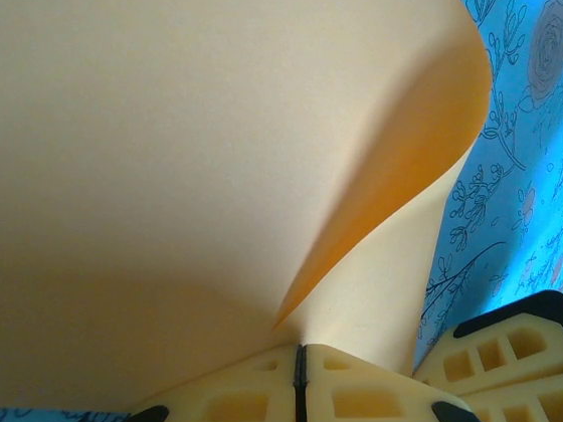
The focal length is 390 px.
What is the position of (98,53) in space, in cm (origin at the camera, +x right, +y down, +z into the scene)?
(-2.4, -2.0, 5.1)

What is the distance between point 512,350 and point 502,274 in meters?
0.06

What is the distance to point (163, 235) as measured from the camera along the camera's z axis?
0.06m

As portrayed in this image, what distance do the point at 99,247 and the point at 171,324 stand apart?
0.02 m

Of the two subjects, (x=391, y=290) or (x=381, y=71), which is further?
(x=391, y=290)

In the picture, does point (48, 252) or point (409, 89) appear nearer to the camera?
point (48, 252)

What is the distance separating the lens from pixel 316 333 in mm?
94

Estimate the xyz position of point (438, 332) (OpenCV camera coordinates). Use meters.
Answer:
(0.060, 0.046, 0.147)

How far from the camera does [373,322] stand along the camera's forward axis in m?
0.11

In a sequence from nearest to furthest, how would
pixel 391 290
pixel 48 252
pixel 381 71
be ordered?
pixel 48 252 < pixel 381 71 < pixel 391 290

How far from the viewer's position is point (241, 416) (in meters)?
0.07

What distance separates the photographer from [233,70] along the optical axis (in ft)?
0.21

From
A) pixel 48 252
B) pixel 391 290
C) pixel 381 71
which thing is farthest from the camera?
pixel 391 290

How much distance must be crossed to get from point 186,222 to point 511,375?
0.375 ft

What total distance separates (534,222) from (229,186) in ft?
0.60

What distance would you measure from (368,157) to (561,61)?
12.8cm

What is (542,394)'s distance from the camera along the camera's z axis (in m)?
0.11

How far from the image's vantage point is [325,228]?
86 mm

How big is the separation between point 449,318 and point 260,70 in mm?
128

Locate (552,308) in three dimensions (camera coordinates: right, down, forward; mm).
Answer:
(90, 33, 126)

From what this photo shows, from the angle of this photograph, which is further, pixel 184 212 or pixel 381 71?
pixel 381 71

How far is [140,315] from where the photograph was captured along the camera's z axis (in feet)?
0.21

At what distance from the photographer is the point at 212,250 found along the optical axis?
0.227 feet
